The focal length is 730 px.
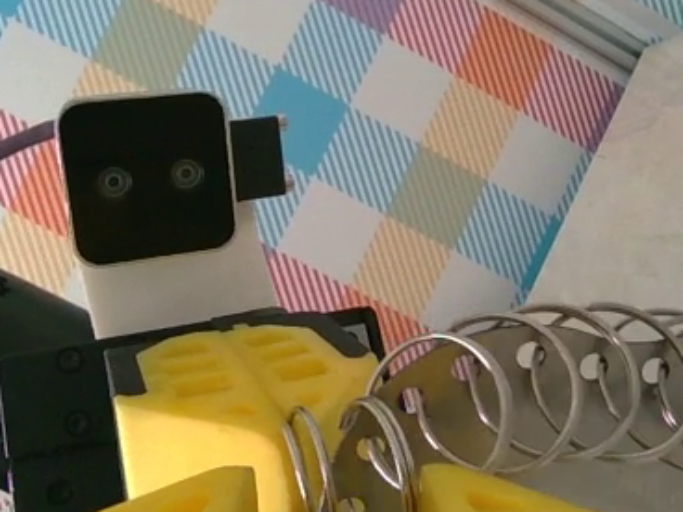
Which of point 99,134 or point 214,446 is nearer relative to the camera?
point 214,446

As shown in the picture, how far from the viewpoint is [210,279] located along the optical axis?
192 millimetres

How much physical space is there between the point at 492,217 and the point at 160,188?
2.196ft

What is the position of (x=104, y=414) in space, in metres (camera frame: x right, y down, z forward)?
(-0.057, 0.038, 0.176)

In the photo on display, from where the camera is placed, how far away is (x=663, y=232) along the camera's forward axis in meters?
0.581

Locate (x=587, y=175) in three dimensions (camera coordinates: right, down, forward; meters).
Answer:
(0.255, -0.084, 0.760)

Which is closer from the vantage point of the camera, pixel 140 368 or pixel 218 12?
pixel 140 368

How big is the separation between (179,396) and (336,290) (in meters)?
0.652

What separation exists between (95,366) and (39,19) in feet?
2.179

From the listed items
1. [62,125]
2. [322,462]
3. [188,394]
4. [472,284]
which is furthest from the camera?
[472,284]

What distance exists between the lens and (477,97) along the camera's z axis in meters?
0.811

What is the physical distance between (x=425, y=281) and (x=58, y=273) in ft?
1.267

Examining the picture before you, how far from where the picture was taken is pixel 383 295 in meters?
0.794

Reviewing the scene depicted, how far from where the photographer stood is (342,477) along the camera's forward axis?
0.114 metres

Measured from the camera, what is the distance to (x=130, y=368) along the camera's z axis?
0.146 meters

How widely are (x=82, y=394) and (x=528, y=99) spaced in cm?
73.4

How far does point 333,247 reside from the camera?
78.4cm

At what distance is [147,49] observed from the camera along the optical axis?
2.454 feet

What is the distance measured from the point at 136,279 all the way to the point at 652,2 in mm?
705

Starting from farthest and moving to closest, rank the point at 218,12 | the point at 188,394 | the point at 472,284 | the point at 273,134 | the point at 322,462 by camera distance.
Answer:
the point at 472,284
the point at 218,12
the point at 273,134
the point at 188,394
the point at 322,462

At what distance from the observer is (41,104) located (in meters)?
0.731

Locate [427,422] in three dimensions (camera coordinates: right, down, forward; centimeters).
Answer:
(1.4, 2.7, 12.1)

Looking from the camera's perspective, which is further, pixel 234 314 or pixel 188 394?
pixel 234 314
